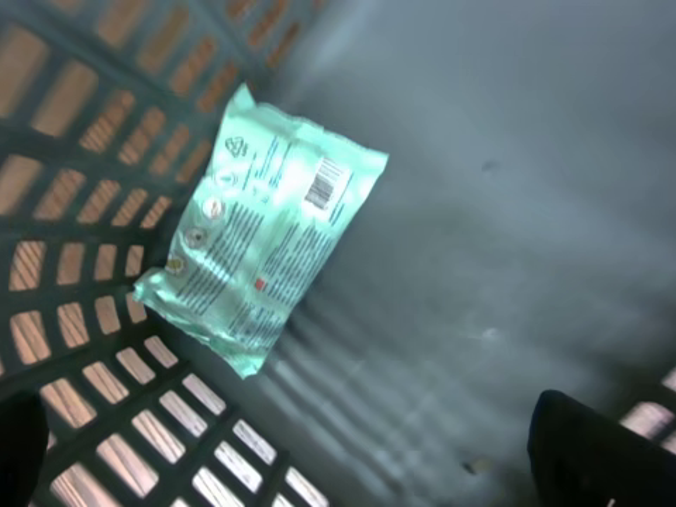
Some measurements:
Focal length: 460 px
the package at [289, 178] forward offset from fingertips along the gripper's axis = 151 mm
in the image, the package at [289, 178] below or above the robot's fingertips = above
